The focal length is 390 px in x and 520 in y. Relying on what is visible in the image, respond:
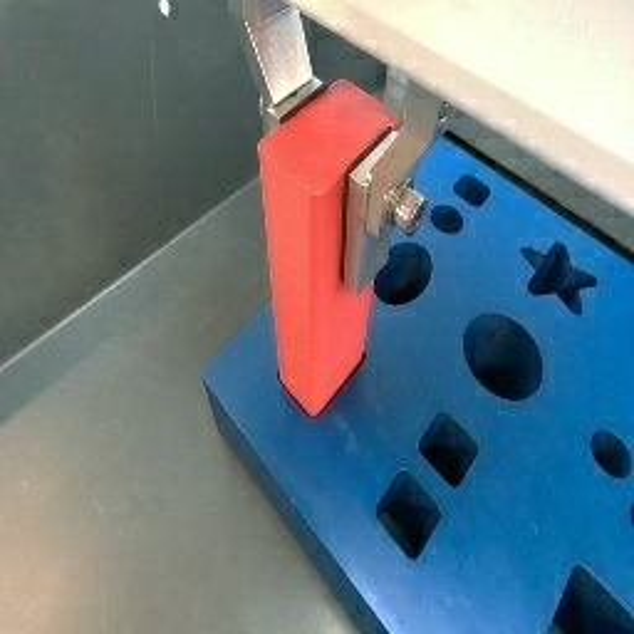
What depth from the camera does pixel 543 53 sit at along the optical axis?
0.063 m

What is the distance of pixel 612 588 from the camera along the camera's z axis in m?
0.158

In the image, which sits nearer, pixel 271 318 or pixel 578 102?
pixel 578 102

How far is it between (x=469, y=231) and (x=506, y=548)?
148mm

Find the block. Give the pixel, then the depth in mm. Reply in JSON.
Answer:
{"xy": [471, 447], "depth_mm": 190}

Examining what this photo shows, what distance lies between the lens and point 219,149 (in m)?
0.322

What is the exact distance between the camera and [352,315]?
0.164m

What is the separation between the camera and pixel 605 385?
20.2 centimetres

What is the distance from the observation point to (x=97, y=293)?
0.947 feet

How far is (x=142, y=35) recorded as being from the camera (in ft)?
0.846

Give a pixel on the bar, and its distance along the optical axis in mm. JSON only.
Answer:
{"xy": [318, 261], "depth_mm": 124}

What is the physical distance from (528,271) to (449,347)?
0.073 m

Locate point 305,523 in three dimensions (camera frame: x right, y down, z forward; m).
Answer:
(-0.002, 0.070, 0.172)

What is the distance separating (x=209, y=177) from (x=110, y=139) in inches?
3.15

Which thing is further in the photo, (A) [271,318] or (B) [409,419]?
(A) [271,318]

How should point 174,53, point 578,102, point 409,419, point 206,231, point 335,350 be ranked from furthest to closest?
1. point 206,231
2. point 174,53
3. point 409,419
4. point 335,350
5. point 578,102

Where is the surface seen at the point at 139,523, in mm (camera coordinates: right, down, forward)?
(-95, 87, 215)

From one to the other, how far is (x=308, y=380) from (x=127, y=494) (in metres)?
0.130

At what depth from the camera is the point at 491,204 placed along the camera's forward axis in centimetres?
26.6
